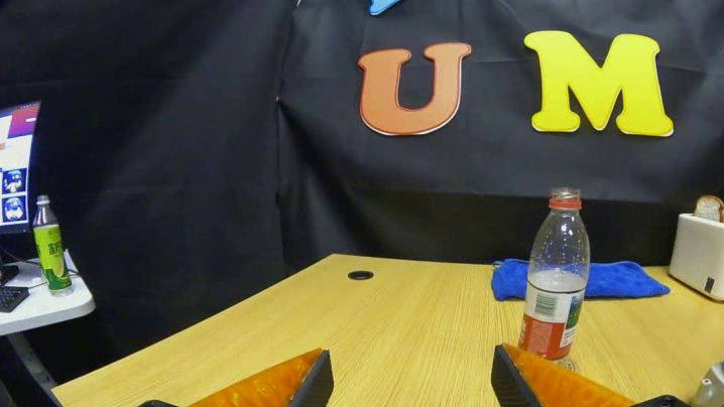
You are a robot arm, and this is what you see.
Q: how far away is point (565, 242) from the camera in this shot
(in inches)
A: The depth is 9.6 in.
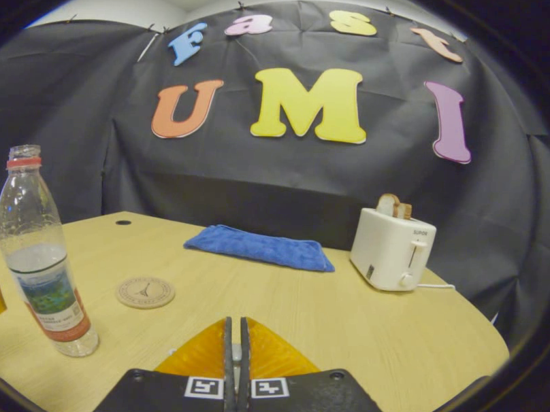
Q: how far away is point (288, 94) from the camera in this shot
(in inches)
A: The depth is 25.3 in.
